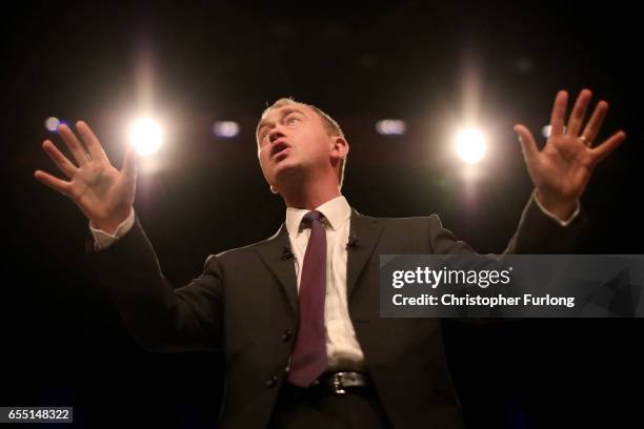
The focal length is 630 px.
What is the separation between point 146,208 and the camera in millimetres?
3355

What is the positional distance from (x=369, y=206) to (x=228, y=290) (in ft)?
5.32

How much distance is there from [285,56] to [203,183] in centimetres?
83

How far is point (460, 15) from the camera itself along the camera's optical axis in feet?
9.90

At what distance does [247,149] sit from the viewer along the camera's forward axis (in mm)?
3363

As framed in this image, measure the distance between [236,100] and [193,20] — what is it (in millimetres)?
469

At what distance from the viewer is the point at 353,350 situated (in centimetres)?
166

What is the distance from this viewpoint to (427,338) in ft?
5.67

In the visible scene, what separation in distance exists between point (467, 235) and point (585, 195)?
0.64 m

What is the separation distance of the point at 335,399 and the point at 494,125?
217 centimetres

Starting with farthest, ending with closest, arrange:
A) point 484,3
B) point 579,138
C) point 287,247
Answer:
point 484,3, point 287,247, point 579,138

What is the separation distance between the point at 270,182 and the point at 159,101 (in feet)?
4.28

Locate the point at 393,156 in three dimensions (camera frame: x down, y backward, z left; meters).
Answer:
(-0.31, -3.37, -0.38)

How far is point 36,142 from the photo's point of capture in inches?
124

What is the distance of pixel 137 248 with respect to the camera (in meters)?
1.62

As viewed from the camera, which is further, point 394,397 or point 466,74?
point 466,74

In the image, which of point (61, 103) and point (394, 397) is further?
point (61, 103)

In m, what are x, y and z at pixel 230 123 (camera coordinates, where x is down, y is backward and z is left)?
(-0.48, -3.33, 0.48)

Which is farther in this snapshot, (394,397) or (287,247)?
(287,247)

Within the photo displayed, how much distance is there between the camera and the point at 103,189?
65.2 inches

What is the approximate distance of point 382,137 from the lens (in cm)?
338

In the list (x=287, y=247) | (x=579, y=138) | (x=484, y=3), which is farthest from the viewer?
(x=484, y=3)

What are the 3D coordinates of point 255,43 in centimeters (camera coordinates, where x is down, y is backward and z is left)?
(-85, -312, 33)
